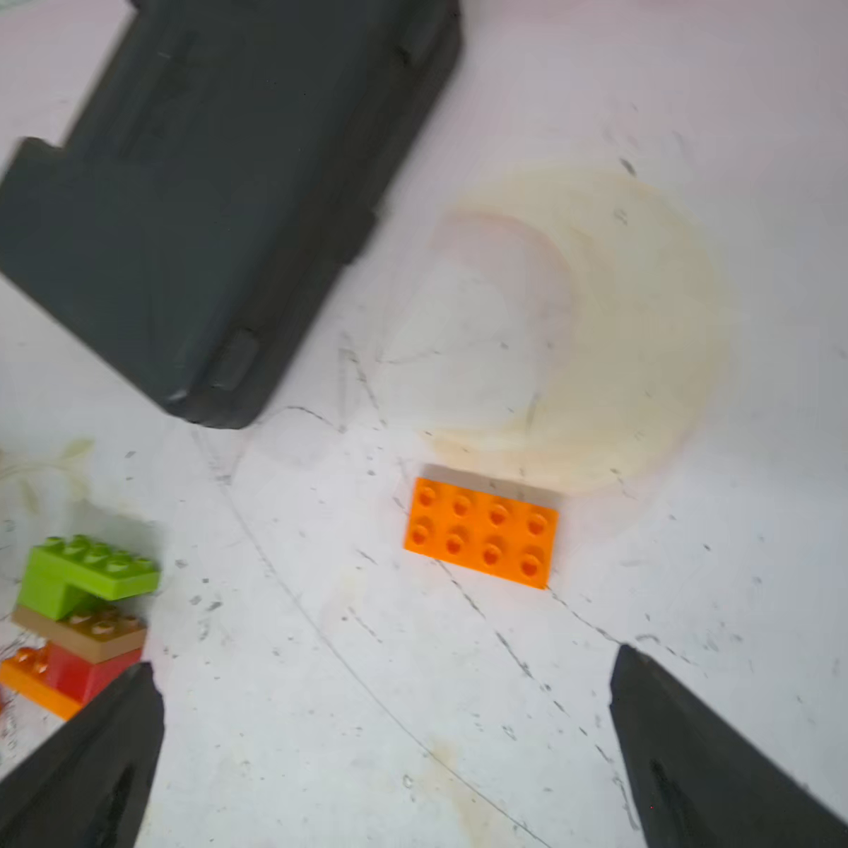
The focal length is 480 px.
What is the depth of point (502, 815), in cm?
19.8
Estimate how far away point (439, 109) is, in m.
0.255
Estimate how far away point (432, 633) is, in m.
0.218
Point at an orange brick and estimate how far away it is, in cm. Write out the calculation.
Location: (481, 531)
Edge pixels: (409, 515), (552, 550)
Apparent size = sqrt((552 - 409)^2 + (550 - 515)^2) = 147 px
Physical size: about 6.3 cm
Depth = focal length * physical size / apparent size = 480 * 6.3 / 147 = 20.6 cm
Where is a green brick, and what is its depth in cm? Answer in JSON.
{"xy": [80, 569], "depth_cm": 24.5}
